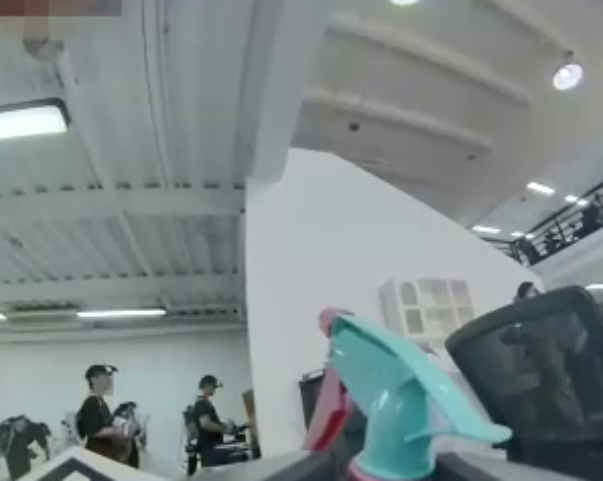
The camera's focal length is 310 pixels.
Let me know the depth of pixel (549, 339). In feet, please.
=> 1.4
Report the depth value at pixel (512, 74). In feet, please.
=> 12.4
Let me know whether pixel (187, 139) is farther from the camera than 3.8 feet.
=> Yes.
